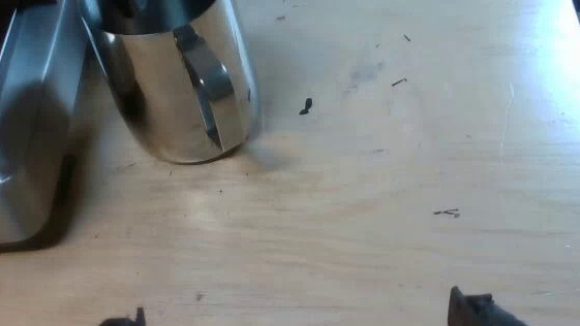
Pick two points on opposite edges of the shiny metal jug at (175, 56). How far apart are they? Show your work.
Actual span ≈ 7.1 cm
Edges: (105, 75), (243, 39)
Span in pixels = sqrt((243 - 105)^2 + (75 - 39)^2) = 143 px
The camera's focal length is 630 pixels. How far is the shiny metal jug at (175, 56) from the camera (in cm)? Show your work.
Distance = focal length * actual span / span in pixels = 630 * 7.1 / 143 = 31.3 cm
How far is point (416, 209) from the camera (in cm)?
32.0
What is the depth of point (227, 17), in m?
0.296
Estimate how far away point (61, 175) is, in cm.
36.0
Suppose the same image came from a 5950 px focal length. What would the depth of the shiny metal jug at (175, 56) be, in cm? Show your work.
Distance = focal length * actual span / span in pixels = 5950 * 7.1 / 143 = 295.4 cm
